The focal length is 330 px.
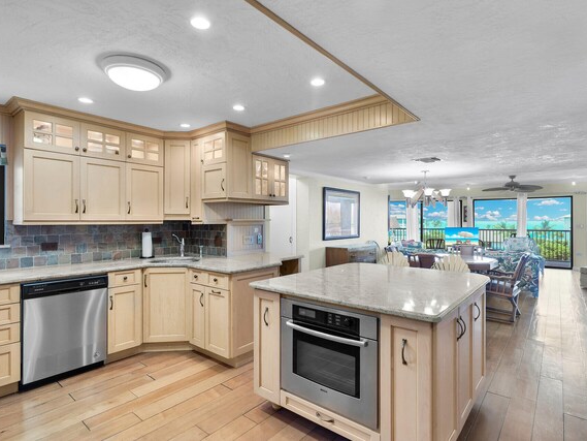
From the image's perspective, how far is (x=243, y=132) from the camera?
12.0 feet

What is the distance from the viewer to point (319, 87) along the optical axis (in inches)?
97.3

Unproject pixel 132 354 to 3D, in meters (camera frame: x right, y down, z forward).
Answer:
(-1.61, 1.35, 3.31)

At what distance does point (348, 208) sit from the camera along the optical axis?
7.49 metres

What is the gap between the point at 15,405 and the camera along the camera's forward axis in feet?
8.04

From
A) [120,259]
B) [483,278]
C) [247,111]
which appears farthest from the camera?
[120,259]

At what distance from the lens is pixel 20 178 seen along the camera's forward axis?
9.47ft

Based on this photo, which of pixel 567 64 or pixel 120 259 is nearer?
pixel 567 64

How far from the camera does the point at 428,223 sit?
10.5 metres

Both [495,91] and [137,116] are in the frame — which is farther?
[137,116]

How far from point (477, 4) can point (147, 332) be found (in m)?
3.61

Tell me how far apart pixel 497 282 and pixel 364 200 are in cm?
393

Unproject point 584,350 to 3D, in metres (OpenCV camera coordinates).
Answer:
(2.97, 1.32, 3.28)

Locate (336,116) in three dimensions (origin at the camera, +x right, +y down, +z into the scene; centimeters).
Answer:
(40, -96, 300)

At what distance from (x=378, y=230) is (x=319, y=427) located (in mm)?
6882

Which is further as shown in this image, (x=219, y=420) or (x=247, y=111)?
(x=247, y=111)

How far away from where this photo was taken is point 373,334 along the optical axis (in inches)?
68.6

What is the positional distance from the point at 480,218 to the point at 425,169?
221 inches

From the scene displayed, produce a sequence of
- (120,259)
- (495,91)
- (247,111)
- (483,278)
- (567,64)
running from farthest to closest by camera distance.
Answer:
1. (120,259)
2. (247,111)
3. (483,278)
4. (495,91)
5. (567,64)

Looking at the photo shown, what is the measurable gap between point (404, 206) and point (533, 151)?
6.73 meters

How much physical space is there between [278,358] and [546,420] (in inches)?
72.5

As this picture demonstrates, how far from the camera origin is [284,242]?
18.6ft

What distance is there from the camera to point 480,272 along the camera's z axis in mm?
4879
